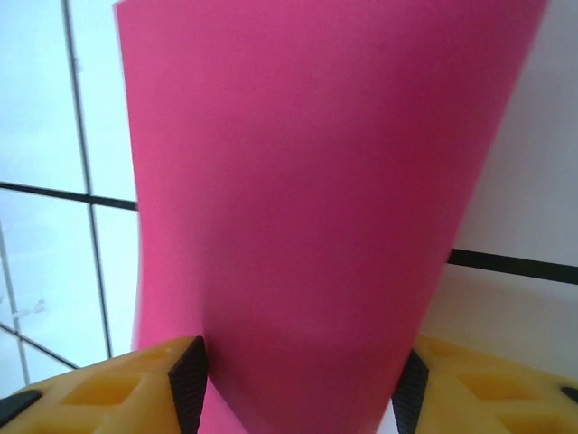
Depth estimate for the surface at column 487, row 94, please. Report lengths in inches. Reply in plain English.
Seen from the camera, the surface at column 487, row 94 lies at a depth of 3.0in.
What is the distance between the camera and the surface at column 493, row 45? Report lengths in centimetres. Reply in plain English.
The estimated depth of the surface at column 493, row 45 from the camera is 7.3cm.
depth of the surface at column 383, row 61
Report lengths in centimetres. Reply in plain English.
The surface at column 383, row 61 sits 7.8cm from the camera.
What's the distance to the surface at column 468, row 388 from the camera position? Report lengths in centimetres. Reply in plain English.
The estimated depth of the surface at column 468, row 388 from the camera is 6.6cm.
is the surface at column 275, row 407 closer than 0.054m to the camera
no
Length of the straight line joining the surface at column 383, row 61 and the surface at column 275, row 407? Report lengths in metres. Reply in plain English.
The estimated distance from the surface at column 275, row 407 to the surface at column 383, row 61 is 0.097m.
